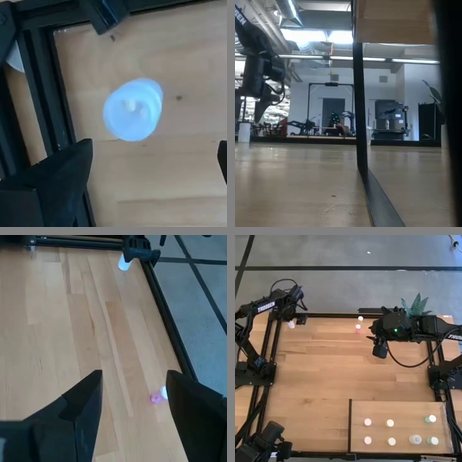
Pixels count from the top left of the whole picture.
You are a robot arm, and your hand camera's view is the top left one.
What's the offset between my fingertips and the whitish medicine bottle at (132, 118), per axis of my own frame?
=> Left 1.3cm, up 1.4cm and forward 1.2cm
